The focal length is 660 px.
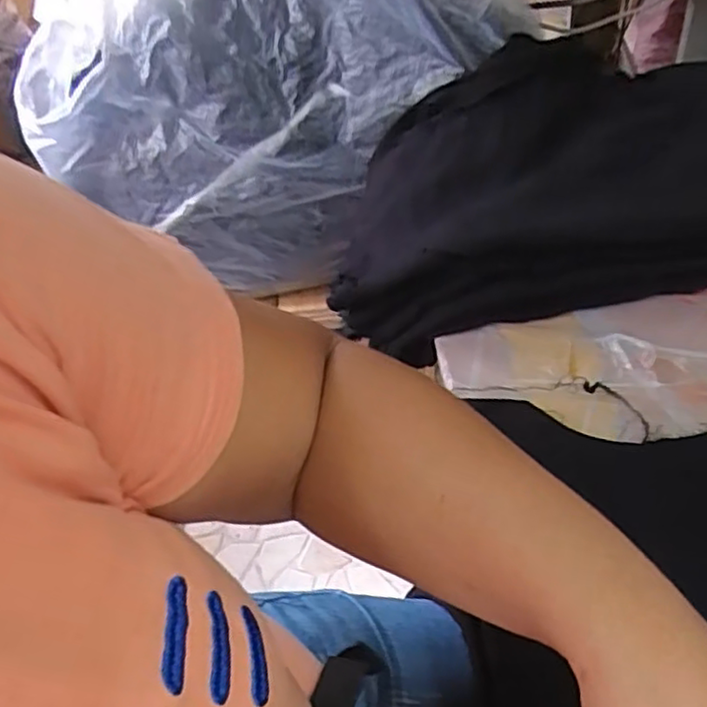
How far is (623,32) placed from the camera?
144.2 cm

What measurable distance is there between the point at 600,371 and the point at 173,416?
34.5 centimetres

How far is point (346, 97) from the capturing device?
0.76 metres

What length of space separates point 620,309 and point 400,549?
0.34m

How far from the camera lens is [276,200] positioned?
78.3 centimetres

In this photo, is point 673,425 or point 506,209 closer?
point 673,425

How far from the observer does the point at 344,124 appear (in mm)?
760

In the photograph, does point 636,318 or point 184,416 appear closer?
point 184,416

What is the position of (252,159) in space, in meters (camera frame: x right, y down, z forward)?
(-0.095, -0.193, 0.761)

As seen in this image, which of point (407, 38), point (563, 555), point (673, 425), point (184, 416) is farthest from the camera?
point (407, 38)

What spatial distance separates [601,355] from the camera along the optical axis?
0.47 meters

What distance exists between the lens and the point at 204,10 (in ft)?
2.44

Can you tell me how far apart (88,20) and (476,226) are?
45.2 centimetres

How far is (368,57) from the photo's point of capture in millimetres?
732

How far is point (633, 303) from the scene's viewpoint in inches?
20.34

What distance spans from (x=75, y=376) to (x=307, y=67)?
2.064ft

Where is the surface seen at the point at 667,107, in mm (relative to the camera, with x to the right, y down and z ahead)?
(305, -234, 638)

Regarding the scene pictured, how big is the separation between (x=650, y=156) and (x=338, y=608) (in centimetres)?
48.0

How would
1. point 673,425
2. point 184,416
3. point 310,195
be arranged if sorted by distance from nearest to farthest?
point 184,416
point 673,425
point 310,195

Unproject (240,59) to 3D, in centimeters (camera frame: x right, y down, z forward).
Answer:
(-9.9, -27.8, 73.4)

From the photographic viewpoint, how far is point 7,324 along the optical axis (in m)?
0.17

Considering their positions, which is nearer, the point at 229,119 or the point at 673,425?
the point at 673,425

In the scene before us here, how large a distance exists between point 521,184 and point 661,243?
0.12m
